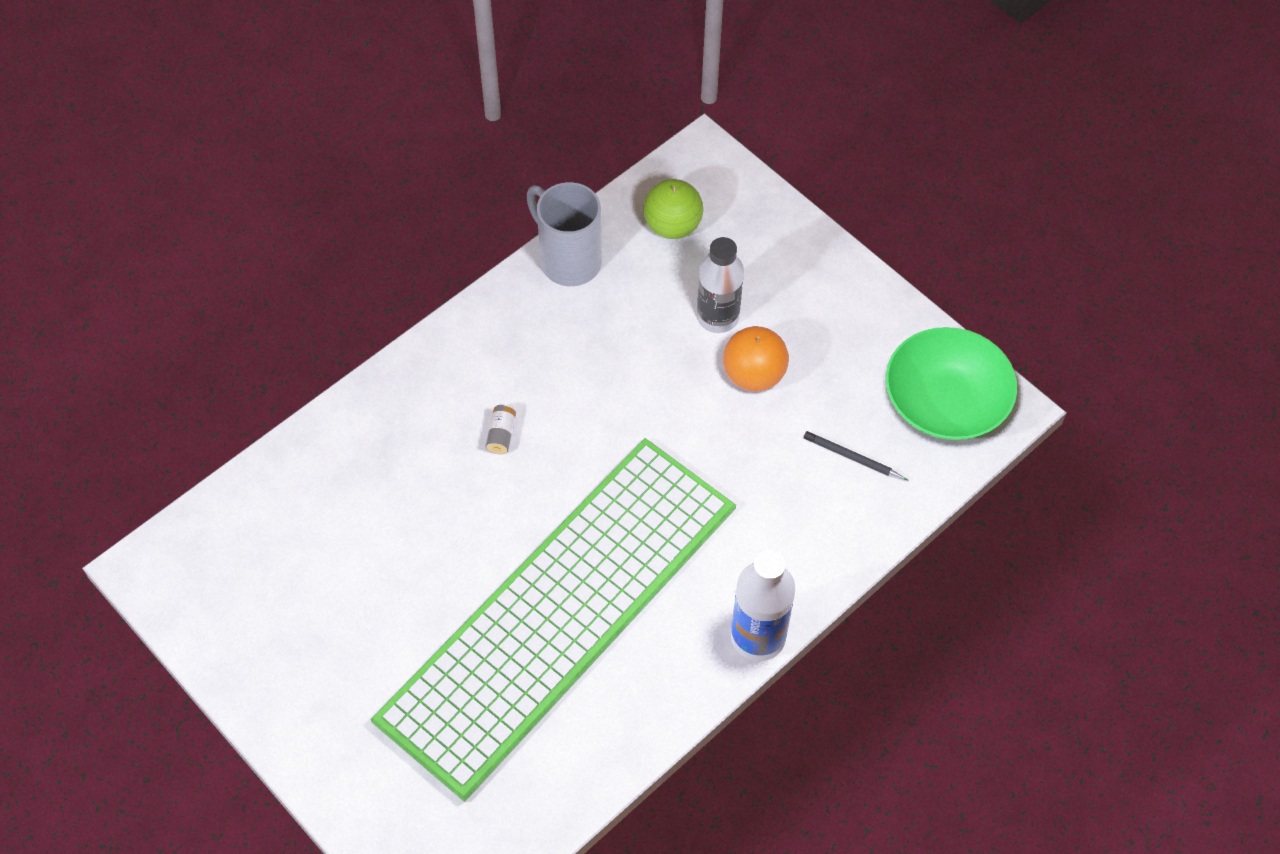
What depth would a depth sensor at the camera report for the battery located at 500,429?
6.5 feet
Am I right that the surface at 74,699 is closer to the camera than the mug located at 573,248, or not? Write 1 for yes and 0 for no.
0
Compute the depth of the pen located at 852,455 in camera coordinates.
6.6 feet
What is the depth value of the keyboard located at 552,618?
6.2 feet
